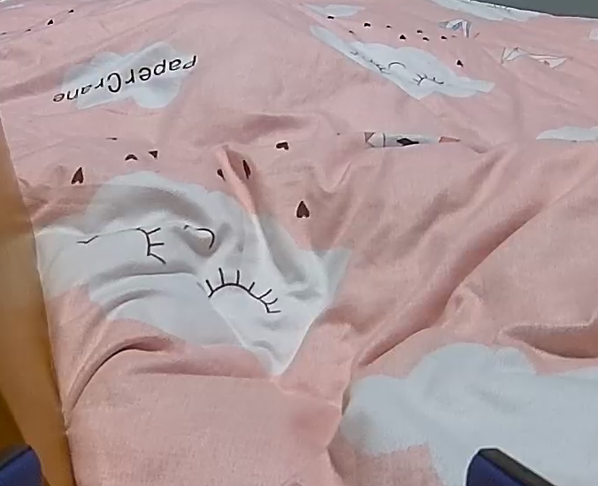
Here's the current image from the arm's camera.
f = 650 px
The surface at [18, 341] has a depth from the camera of 22.8 cm.
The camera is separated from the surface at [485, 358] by 25.2 cm.
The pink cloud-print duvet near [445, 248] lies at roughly 39.0 cm from the camera.
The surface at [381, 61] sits 83.0 cm from the camera.
